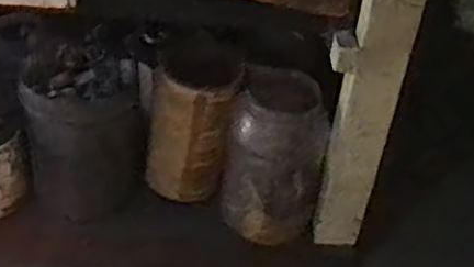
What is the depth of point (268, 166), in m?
0.969
